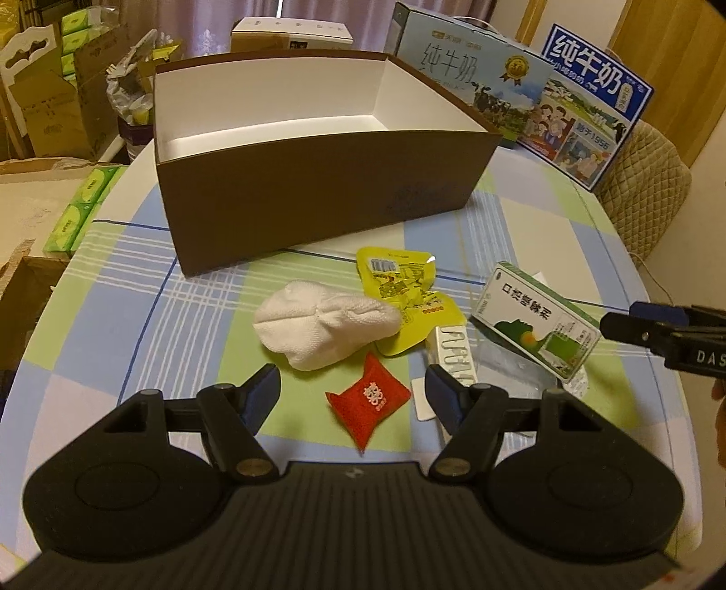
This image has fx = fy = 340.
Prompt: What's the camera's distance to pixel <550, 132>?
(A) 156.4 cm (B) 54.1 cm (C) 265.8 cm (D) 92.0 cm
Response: B

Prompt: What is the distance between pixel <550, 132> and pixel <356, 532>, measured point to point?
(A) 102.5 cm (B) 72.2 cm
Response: B

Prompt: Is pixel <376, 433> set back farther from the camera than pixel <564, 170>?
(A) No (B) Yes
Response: A

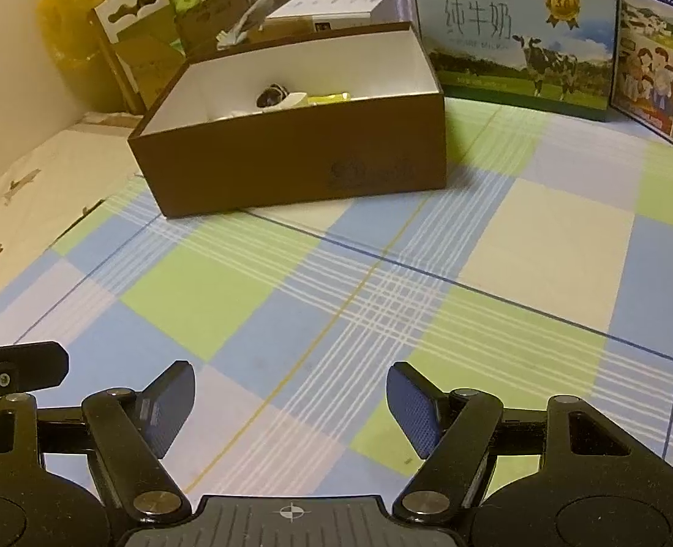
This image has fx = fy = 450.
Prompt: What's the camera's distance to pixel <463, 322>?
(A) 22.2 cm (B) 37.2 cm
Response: B

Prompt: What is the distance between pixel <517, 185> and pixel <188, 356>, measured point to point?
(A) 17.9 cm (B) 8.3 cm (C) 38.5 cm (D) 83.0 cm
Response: C

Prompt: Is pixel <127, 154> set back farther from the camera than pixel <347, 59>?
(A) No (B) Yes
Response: B

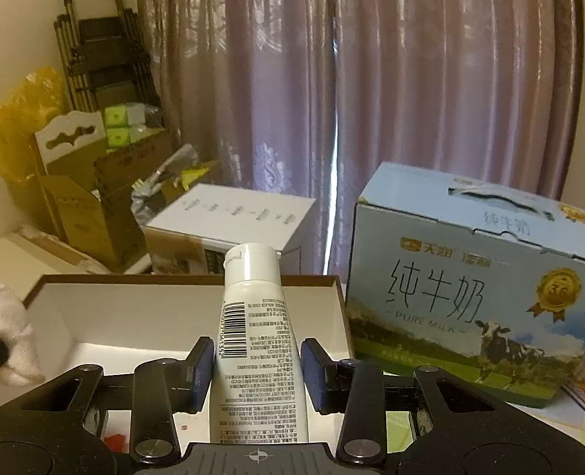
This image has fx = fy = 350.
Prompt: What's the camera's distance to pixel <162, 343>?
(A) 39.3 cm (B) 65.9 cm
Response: A

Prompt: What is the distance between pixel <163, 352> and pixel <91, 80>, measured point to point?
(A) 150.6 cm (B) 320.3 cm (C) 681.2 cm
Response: A

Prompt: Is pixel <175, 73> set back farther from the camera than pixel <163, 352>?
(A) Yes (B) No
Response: A

